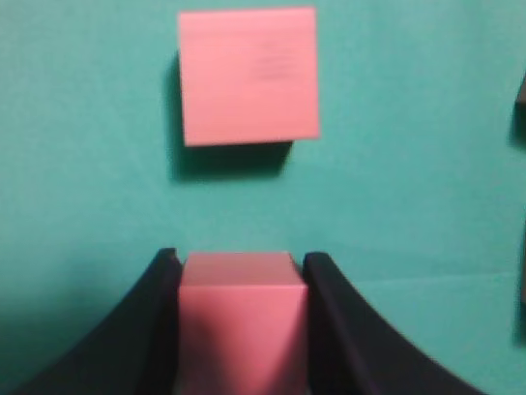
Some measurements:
Determine whether the pink cube seen at (248, 61) is narrower than 16 millimetres. True or false?
false
